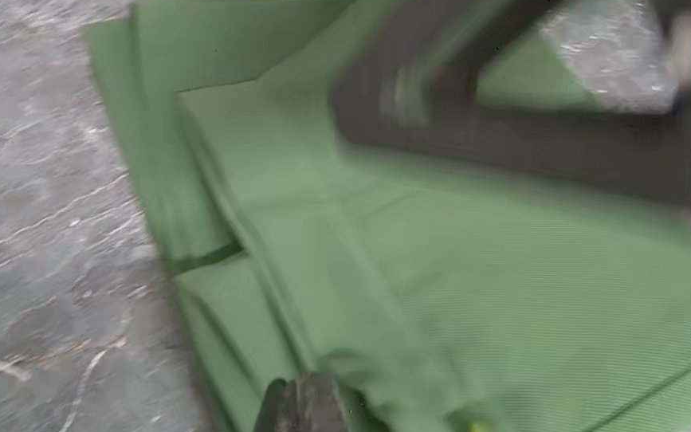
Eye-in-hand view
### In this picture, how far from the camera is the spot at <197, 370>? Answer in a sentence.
The spot at <197, 370> has a depth from the camera of 199 mm.

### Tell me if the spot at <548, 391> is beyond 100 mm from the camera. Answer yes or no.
yes

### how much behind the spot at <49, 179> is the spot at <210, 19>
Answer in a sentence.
Along the depth axis, the spot at <210, 19> lies beyond the spot at <49, 179> by 46 mm.

